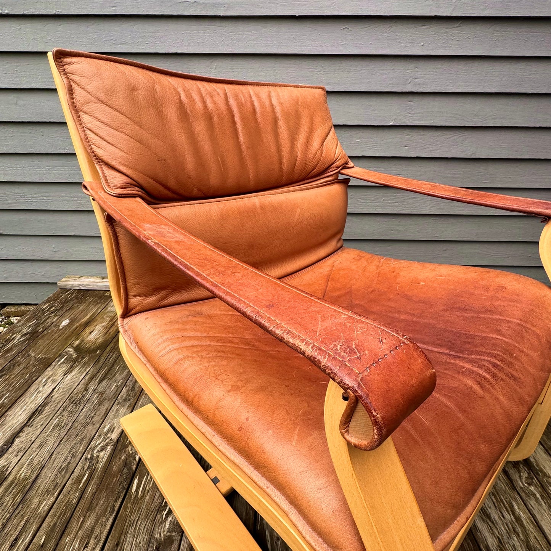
Of the surface at (266, 295) and the leather backrest cushion at (195, 130), is the latter farther from the camera?

yes

Looking at this photo, what's the depth of the surface at (50, 408), in cm? Tell me briefly.

105.3 centimetres or so.

How far is the surface at (211, 98) from me, looking through this camera, in cm? Tell me briefly.

That's 85.2 centimetres.

i need the depth for the surface at (0, 360)
Use cm. Tell me briefly.

Maybe 120.0 centimetres.

Let me check the distance from the surface at (50, 408) to the leather backrest cushion at (195, 130). Use cm. Tell me briefly.

Looks like 69.8 centimetres.

